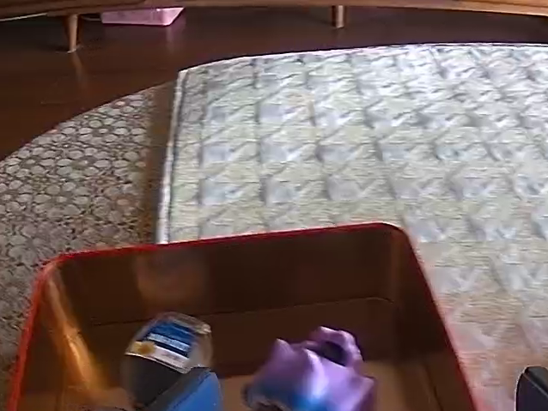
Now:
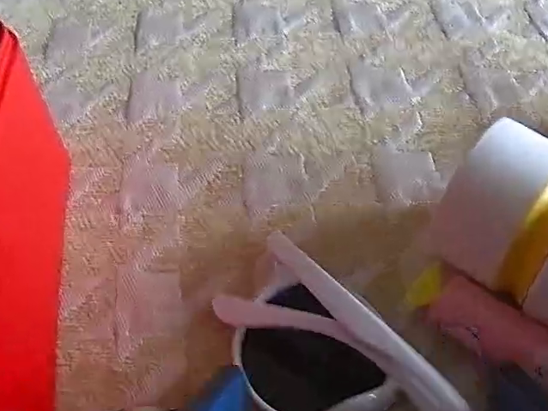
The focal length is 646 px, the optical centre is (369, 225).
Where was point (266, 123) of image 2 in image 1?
[521, 297]
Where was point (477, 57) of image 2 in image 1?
out of view
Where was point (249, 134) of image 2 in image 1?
[513, 304]
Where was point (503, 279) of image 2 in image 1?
out of view
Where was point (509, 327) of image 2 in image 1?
out of view
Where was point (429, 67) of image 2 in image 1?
out of view
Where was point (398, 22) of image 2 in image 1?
out of view
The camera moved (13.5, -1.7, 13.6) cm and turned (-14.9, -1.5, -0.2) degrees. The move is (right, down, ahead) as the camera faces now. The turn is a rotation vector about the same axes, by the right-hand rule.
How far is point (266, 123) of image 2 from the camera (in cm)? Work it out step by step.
In image 1: (521, 297)
Lens distortion: small
Corrected for the turn = (521, 297) rotated by (14.9, 1.5, 0.2) degrees = (540, 128)
Disparity in x = 540 − 266 = 274 px
Pixels from centre = 540 − 369 = 171 px
Depth = (focal length × move right − pixels from centre × move ahead) / disparity = (646 × 13.5 − 171 × 13.6) / 274 = (8721 − 2325.6) / 274 = 6395.4 / 274 = 23.3 cm
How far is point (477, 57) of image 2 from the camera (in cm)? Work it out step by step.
In image 1: out of view, so can't triangulate
Depth ≈ 25.2 cm
